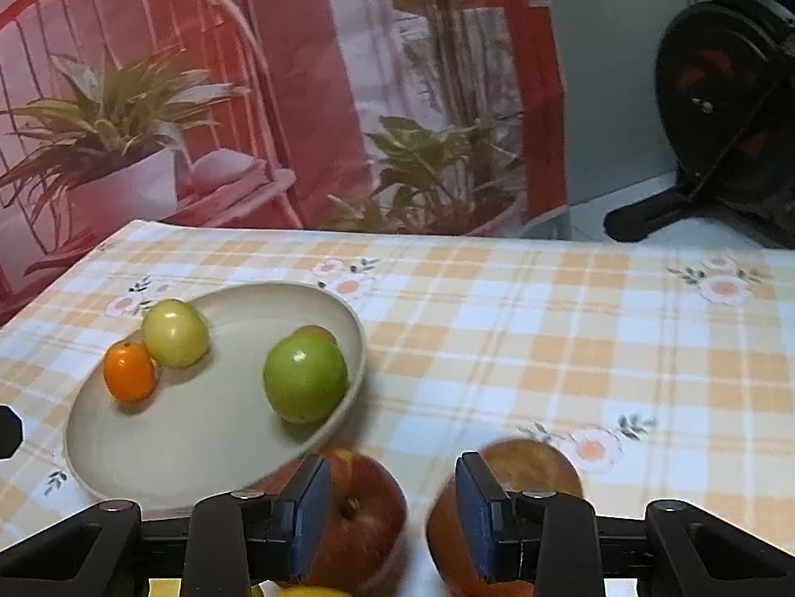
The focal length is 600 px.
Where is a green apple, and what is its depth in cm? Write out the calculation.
Pixel: (305, 379)
Opposite edges: (266, 397), (344, 358)
Size in the image = sqrt((344 - 266)**2 + (397 - 358)**2) = 87 px
Actual size ~ 4.7 cm
Distance from the camera = focal length * actual size / size in the image = 600 * 4.7 / 87 = 32.4 cm
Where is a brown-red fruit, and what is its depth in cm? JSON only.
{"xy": [535, 468], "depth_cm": 20.8}
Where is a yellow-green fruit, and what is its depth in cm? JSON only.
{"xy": [174, 332], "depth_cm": 37.4}
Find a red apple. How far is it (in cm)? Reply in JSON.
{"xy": [361, 525], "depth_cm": 22.2}
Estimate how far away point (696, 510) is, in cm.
8.6
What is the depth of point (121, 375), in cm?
35.8
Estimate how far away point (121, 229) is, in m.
0.67
